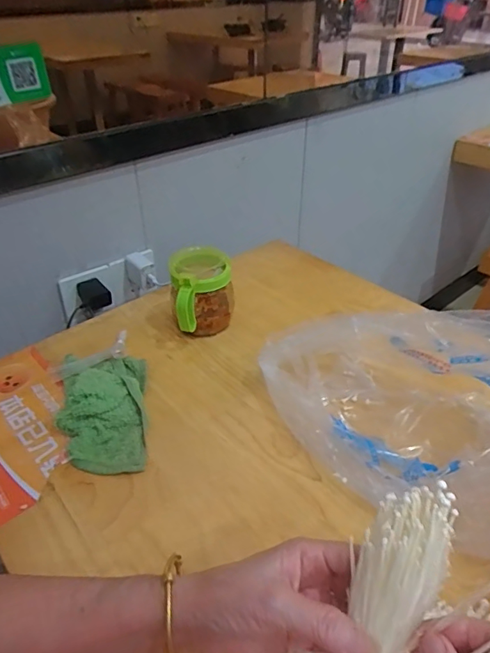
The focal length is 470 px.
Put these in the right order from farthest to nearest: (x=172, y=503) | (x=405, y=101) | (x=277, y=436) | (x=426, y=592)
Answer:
1. (x=405, y=101)
2. (x=277, y=436)
3. (x=172, y=503)
4. (x=426, y=592)

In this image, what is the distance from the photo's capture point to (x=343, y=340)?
1.728 ft

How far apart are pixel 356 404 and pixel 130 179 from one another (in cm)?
47.6

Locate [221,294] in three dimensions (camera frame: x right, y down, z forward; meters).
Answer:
(-0.030, -0.041, 0.613)

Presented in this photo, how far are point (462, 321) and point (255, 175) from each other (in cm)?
58.2

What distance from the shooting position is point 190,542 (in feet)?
1.340

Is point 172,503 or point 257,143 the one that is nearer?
point 172,503

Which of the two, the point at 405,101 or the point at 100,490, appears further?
the point at 405,101

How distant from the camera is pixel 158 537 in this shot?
0.414 meters

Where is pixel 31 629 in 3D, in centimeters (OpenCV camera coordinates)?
(-14.0, 19.8, 30.8)

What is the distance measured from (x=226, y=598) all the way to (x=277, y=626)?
0.033 m

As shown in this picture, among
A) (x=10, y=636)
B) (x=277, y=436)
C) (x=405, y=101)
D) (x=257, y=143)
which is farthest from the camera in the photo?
(x=405, y=101)

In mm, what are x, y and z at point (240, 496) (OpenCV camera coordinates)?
(-4, 161, 446)

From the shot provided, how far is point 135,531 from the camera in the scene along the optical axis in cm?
41.9

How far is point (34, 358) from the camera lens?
59.4 centimetres

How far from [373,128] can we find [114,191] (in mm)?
682

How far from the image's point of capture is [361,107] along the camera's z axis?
3.392ft

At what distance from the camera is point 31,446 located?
0.492 meters

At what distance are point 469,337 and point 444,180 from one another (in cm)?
113.5

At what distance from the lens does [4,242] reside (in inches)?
25.90

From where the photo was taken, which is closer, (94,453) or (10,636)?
(10,636)

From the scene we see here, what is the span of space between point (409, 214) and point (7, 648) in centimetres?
140.1

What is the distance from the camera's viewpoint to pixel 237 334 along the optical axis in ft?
2.133
